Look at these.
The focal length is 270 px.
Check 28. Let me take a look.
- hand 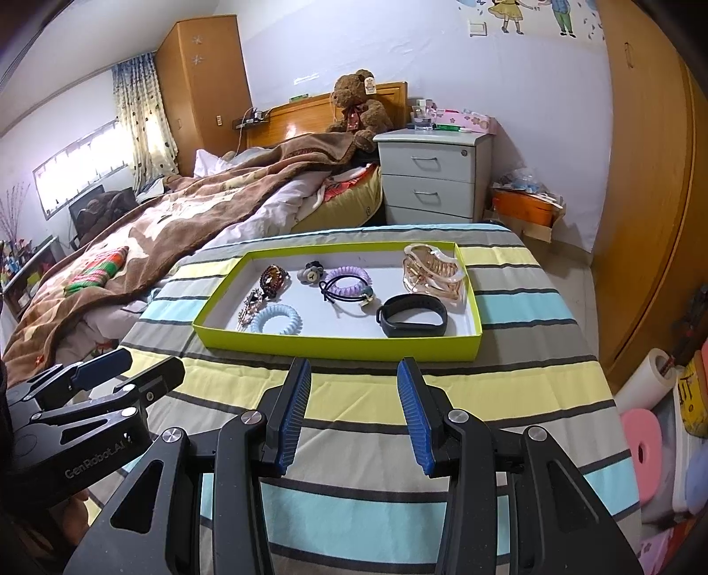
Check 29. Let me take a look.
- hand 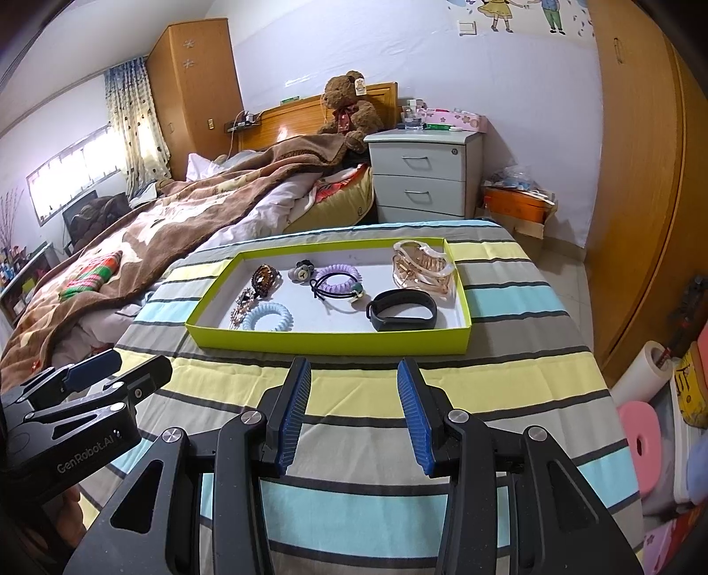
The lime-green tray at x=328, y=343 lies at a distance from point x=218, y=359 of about 12.2 centimeters.
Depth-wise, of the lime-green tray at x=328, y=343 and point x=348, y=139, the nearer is the lime-green tray at x=328, y=343.
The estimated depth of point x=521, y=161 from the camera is 100.8 centimeters.
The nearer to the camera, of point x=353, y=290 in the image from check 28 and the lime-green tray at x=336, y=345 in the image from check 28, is the lime-green tray at x=336, y=345 in the image from check 28.
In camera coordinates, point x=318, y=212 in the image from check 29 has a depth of 92.6 centimeters.
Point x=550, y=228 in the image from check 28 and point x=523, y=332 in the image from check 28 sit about 101.3 centimeters from each other.
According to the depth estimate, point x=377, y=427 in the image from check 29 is 18.0 centimeters from the camera.
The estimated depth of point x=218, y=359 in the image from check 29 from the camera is 25.0 centimeters.
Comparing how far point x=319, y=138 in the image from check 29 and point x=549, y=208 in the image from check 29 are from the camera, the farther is point x=319, y=138 in the image from check 29.
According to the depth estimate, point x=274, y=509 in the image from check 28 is 13.8 centimeters from the camera.
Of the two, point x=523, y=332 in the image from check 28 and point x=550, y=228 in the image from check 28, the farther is point x=550, y=228 in the image from check 28.
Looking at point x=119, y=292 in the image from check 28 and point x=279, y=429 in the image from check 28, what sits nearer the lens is point x=279, y=429 in the image from check 28.
